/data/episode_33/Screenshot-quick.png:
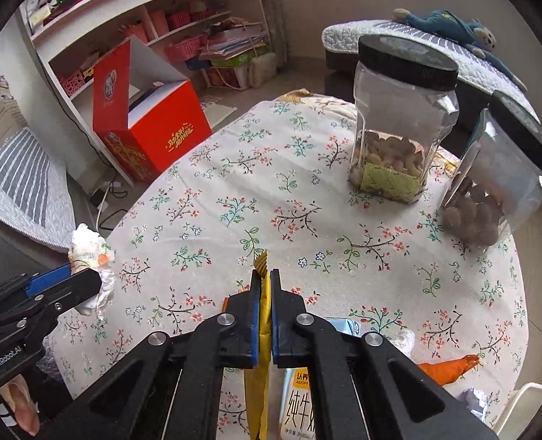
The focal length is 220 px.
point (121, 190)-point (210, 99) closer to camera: Point (121, 190).
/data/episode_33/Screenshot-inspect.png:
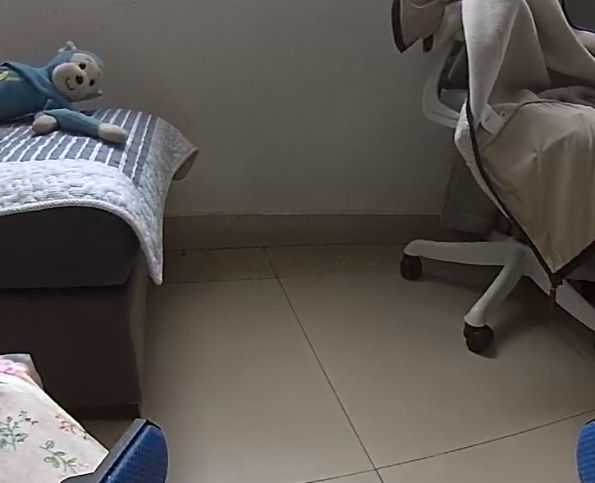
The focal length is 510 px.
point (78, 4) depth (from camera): 97 centimetres.
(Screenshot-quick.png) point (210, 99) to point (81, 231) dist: 112 centimetres.
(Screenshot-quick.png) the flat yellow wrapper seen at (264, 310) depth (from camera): 9 centimetres.
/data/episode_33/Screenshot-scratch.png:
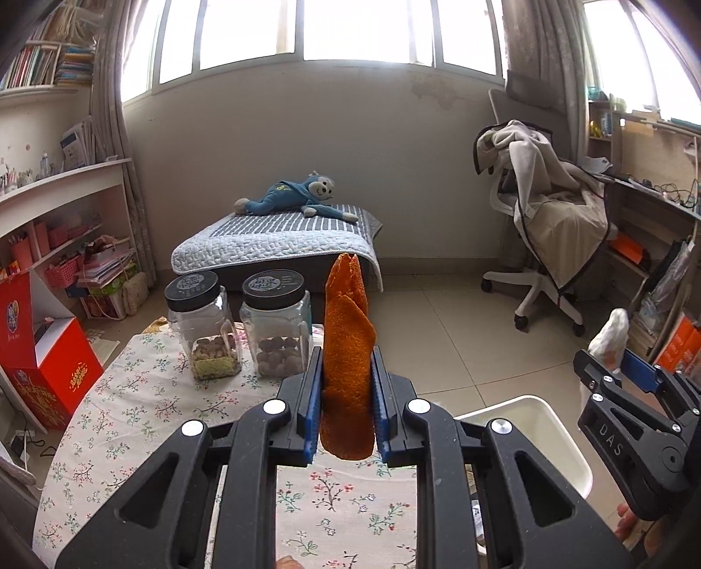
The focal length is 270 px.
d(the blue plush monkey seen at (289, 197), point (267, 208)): 9 centimetres.
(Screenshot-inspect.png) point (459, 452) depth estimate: 72 centimetres.
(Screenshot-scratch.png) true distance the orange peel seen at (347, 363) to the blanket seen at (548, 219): 91 centimetres.
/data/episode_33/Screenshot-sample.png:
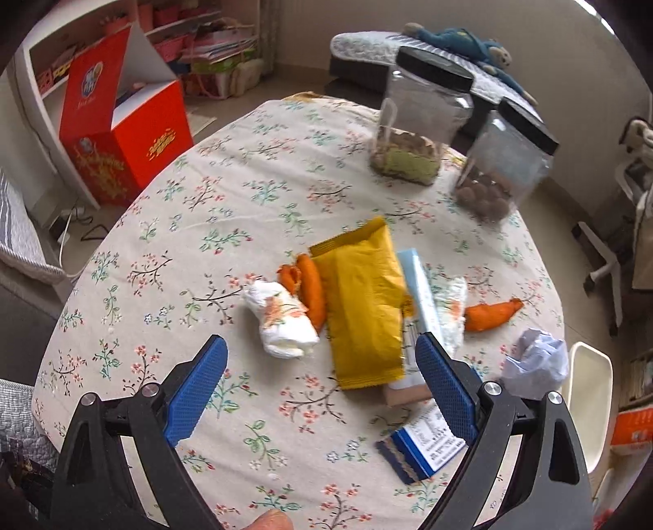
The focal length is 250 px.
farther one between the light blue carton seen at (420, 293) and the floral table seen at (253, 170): The floral table.
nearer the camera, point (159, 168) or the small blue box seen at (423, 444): The small blue box seen at (423, 444).
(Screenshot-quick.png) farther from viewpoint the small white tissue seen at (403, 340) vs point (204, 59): Point (204, 59).
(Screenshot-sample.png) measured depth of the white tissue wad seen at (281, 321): 17 centimetres.
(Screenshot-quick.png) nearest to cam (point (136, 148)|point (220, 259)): Point (220, 259).
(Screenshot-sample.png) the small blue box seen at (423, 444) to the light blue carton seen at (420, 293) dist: 12 centimetres.
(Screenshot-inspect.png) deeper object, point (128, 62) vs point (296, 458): Point (128, 62).
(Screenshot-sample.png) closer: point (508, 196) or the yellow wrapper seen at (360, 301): The yellow wrapper seen at (360, 301).
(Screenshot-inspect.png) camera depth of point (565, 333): 107 centimetres.
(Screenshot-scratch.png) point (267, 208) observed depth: 88 centimetres.
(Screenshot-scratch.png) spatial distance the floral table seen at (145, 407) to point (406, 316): 91 centimetres.
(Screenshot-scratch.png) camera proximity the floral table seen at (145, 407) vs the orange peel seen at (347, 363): The orange peel.
